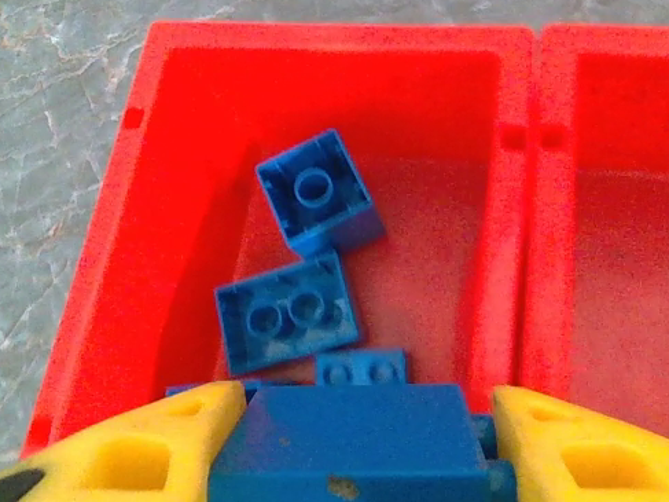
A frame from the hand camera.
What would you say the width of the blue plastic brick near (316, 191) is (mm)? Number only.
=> 31
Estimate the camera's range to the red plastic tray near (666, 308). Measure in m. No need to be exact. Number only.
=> 0.19
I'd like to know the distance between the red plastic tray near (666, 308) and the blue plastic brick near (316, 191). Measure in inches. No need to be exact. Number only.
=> 5
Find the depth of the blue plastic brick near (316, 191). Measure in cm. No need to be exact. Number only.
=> 19
